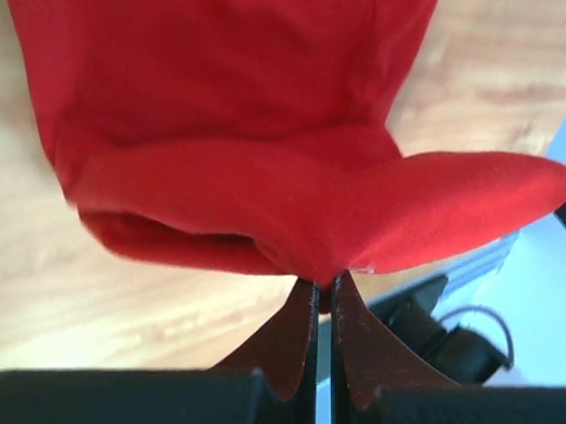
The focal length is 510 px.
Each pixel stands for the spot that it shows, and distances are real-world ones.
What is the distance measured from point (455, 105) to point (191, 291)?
29.3cm

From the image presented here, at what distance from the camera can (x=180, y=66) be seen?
26.3 cm

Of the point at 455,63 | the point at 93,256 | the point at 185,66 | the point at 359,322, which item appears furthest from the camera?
the point at 455,63

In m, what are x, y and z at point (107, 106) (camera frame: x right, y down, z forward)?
(-0.084, -0.051, 0.251)

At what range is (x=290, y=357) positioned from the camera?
0.270 ft

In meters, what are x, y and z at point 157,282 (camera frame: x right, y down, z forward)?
(-0.086, 0.048, 0.356)

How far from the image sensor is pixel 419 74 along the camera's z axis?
405 mm

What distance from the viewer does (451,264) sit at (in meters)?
0.70

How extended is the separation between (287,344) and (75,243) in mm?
241

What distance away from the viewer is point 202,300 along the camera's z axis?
1.307ft

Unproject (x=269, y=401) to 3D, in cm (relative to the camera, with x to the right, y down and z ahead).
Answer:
(-0.1, 1.4, 3.8)

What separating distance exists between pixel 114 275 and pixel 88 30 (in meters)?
0.16

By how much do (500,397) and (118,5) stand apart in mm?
240

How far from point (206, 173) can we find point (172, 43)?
0.09 m

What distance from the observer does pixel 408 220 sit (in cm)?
16.3

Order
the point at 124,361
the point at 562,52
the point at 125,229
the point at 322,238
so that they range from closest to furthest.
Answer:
the point at 322,238 < the point at 125,229 < the point at 124,361 < the point at 562,52

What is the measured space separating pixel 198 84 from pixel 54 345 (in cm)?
19.2

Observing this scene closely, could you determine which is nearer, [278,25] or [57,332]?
[278,25]

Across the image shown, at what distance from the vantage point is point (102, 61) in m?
0.24

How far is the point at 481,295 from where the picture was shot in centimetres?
87.6

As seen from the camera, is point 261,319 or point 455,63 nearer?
point 455,63

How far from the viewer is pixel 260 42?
0.28 m
